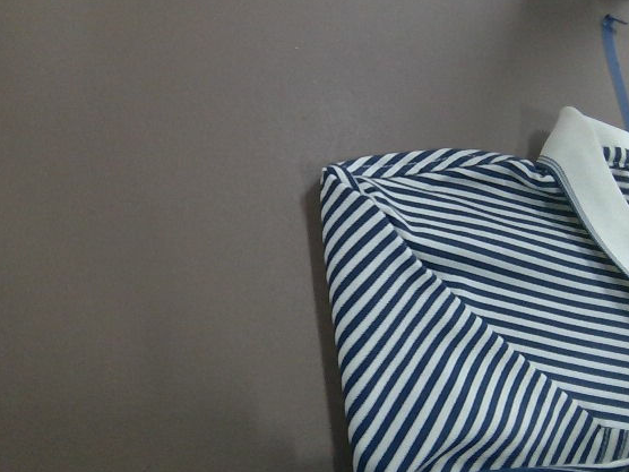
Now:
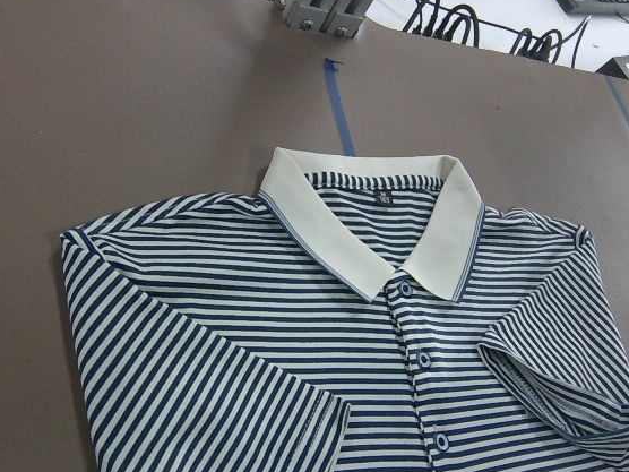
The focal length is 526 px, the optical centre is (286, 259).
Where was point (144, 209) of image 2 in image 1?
[408, 157]
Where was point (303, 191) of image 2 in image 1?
[598, 167]
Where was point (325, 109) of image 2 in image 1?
[603, 75]
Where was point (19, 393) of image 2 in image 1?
[264, 359]
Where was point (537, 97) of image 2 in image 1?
out of view
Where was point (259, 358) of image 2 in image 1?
[540, 372]
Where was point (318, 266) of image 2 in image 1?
[606, 266]
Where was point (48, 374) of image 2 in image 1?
[296, 341]
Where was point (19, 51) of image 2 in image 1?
out of view
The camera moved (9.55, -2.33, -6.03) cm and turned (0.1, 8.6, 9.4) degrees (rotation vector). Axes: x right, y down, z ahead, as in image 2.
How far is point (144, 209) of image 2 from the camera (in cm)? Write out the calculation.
Match in image 1: (408, 157)
Lens distortion: small
Without the rotation = (408, 157) rotated by (-0.1, -8.6, -9.4) degrees = (310, 148)
Parallax in x = 310 - 144 = 166 px
Pixels from centre = 310 - 286 = 24 px
Depth = (focal length * move right - pixels from centre * move ahead) / parallax = (526 * 9.55 - 24 * (-6.03)) / 166 = (5023.3 - (-144.72)) / 166 = 5168.02 / 166 = 31.1 cm
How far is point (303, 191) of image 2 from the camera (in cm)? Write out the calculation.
Match in image 1: (598, 167)
Lens distortion: small
Without the rotation = (598, 167) rotated by (-0.1, -8.6, -9.4) degrees = (482, 134)
Parallax in x = 482 - 303 = 179 px
Pixels from centre = 482 - 286 = 196 px
Depth = (focal length * move right - pixels from centre * move ahead) / parallax = (526 * 9.55 - 196 * (-6.03)) / 179 = (5023.3 - (-1181.88)) / 179 = 6205.18 / 179 = 34.7 cm
